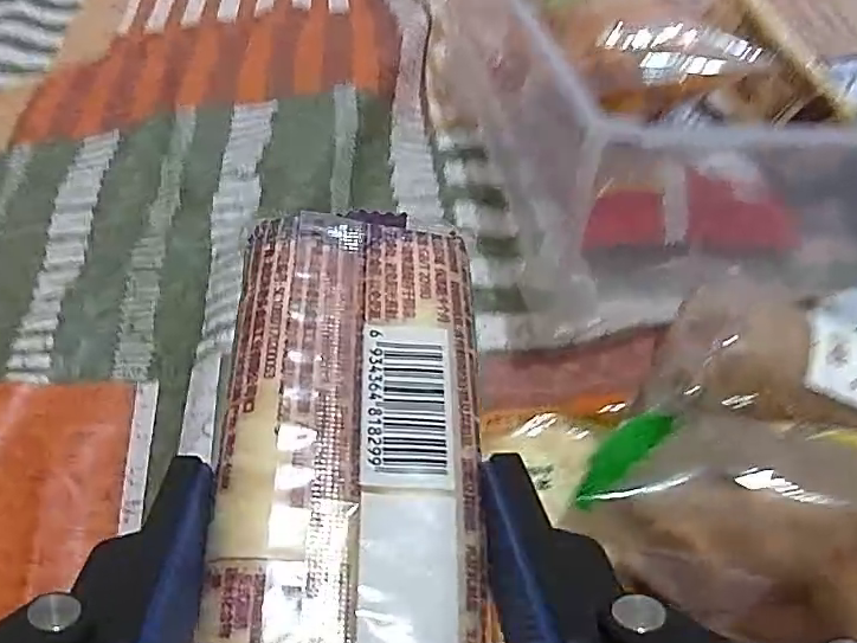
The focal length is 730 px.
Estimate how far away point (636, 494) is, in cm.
12.3
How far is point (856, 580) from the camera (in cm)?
10.8
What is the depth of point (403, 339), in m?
0.124
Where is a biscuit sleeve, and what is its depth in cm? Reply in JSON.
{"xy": [349, 471], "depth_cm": 10.9}
